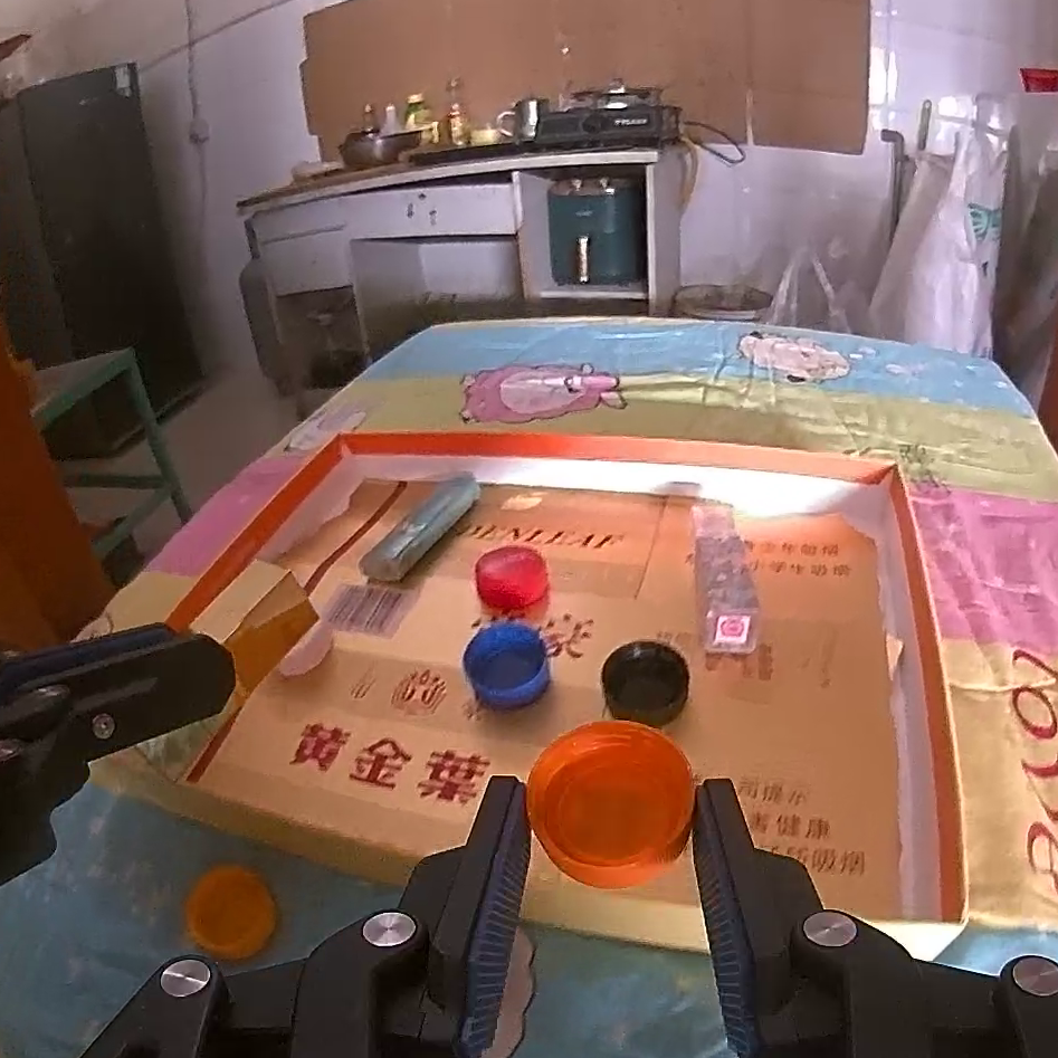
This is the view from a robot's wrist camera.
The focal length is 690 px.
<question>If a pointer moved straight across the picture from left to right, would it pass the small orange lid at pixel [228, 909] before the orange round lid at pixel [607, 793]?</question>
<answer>Yes.</answer>
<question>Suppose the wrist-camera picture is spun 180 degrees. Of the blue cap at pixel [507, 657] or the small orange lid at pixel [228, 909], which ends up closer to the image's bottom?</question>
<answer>The blue cap.</answer>
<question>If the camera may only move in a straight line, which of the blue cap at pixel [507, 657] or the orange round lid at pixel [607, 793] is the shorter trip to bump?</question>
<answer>The orange round lid.</answer>
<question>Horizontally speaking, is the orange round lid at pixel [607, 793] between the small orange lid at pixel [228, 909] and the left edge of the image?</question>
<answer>No.</answer>
